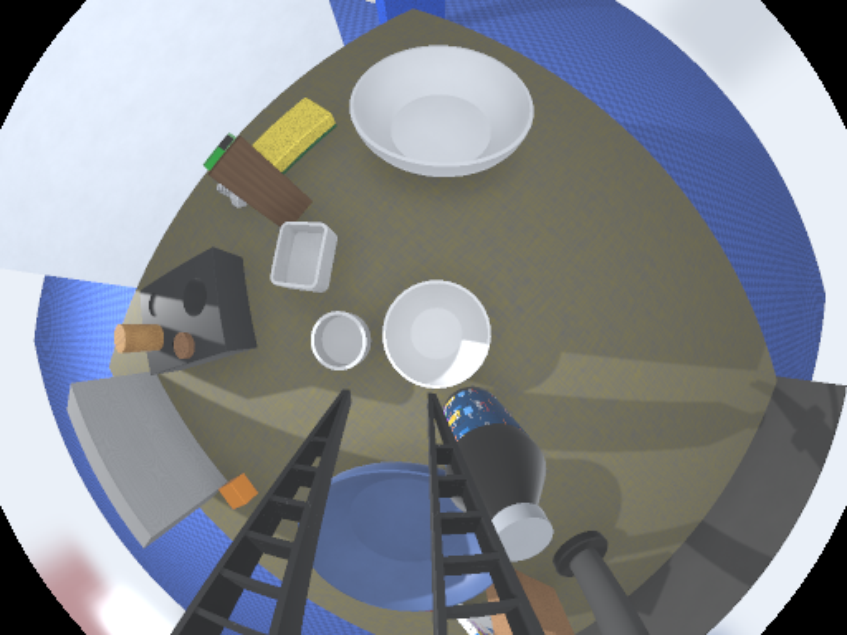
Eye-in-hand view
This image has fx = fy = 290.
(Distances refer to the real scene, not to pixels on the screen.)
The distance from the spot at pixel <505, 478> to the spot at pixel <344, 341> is 231 mm.
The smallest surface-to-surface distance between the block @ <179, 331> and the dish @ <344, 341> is 89 mm.
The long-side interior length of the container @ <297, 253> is 66 mm.
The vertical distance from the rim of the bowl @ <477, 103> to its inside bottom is 65 mm.
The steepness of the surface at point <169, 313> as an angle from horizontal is 1°.
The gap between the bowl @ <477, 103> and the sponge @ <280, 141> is 48 mm.
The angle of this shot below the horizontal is 88°.
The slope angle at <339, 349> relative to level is 1°.
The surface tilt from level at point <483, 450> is 64°.
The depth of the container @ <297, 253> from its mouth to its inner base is 31 mm.
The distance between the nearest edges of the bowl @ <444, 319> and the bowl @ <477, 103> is 108 mm.
